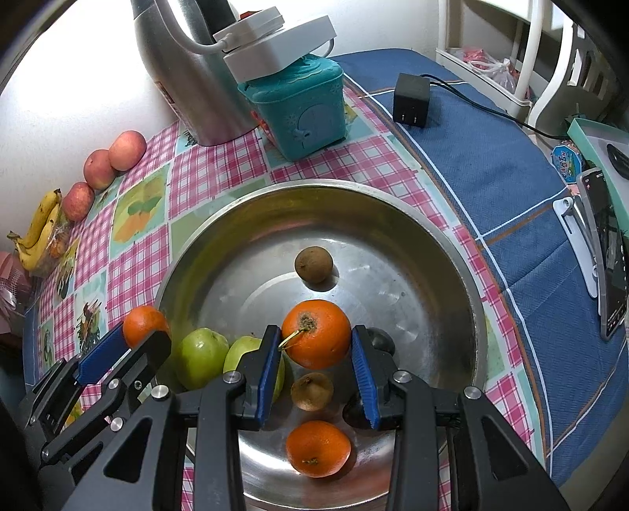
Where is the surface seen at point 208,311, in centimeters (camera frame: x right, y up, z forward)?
(-8.5, -3.3, 18.0)

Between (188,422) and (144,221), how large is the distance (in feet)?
0.864

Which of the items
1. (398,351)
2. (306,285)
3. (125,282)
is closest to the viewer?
(398,351)

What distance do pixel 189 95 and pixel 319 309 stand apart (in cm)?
26.0

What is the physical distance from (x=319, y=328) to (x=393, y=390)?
4.5 centimetres

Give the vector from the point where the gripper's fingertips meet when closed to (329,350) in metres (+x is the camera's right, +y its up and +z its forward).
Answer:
(0.006, -0.001, -0.022)

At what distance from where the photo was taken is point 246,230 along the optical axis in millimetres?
182

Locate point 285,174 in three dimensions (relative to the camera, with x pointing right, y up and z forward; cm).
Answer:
(-2.7, 9.1, 21.5)

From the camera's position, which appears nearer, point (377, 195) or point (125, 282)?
point (377, 195)

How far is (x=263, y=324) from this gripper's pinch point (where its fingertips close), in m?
0.056

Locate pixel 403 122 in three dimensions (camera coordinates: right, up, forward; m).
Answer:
(0.096, 0.158, 0.209)

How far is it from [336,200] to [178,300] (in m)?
0.143

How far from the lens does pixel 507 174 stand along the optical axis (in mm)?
172

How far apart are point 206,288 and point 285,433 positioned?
5.01 inches

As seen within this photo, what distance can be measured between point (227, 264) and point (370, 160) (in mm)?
156

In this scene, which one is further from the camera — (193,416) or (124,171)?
(124,171)

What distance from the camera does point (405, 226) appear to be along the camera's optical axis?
14.7cm

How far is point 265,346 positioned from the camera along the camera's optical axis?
0.323 feet

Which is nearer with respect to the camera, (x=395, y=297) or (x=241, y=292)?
(x=395, y=297)

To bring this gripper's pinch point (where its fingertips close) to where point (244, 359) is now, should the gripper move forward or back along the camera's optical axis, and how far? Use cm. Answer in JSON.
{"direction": "back", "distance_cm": 3.9}

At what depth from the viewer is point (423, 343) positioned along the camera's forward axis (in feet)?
0.467

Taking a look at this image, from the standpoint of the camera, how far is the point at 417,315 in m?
0.149

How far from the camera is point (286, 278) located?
7.06 inches

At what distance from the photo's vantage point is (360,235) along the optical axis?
0.171 m

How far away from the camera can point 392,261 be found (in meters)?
0.163

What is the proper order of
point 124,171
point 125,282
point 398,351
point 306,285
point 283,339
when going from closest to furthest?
point 283,339 → point 398,351 → point 306,285 → point 125,282 → point 124,171

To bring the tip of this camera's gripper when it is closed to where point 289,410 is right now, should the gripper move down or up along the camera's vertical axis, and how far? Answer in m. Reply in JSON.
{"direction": "down", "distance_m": 0.061}
